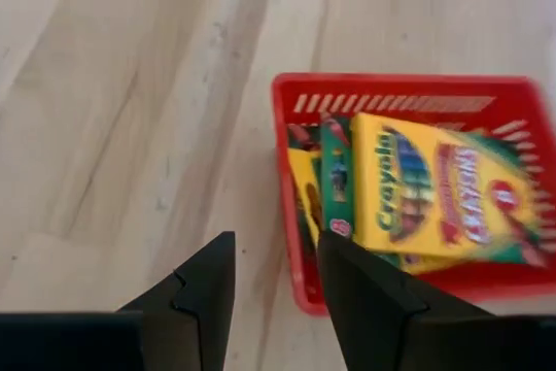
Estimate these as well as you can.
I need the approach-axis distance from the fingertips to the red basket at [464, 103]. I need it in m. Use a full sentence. Along the gripper's pointing direction, the red basket at [464, 103] lies ahead of the fingertips by 0.11 m.
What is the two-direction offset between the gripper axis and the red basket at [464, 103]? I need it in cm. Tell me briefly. Shift 12 cm right and 3 cm up.
